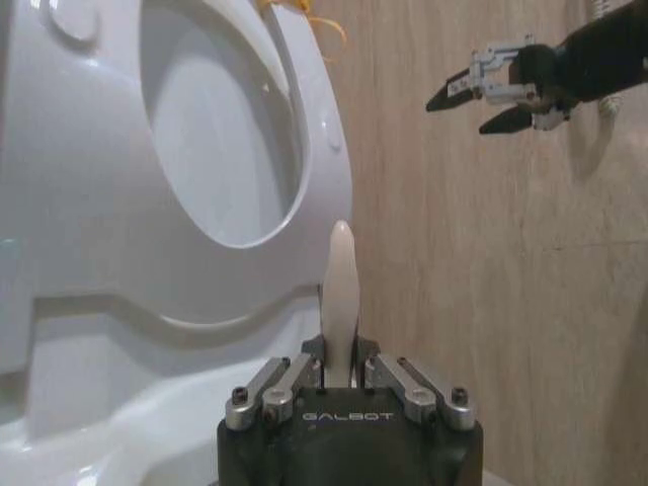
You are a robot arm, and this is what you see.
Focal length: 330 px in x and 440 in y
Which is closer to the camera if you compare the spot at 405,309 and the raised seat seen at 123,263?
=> raised seat seen at 123,263
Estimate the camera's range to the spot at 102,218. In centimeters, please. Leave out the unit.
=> 26.3
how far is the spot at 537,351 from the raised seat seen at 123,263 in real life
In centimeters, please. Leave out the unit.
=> 62.4
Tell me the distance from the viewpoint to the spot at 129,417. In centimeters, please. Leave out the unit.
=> 28.9
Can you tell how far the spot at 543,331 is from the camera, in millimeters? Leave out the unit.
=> 560
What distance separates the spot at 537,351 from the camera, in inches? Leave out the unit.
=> 22.2
